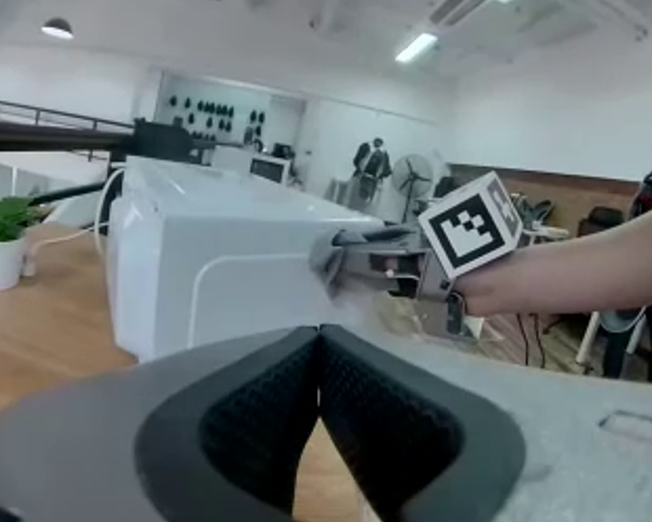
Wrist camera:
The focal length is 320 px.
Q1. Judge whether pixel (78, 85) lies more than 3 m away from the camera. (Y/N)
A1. Y.

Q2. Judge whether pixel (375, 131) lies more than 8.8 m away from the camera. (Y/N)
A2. N.

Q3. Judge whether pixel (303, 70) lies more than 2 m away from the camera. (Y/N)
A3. Y.

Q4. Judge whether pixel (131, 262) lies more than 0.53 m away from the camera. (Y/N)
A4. N.

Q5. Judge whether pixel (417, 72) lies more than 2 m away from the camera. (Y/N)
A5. Y.

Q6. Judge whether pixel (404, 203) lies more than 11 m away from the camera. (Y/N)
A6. N.

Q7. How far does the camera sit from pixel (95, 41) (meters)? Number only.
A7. 3.9

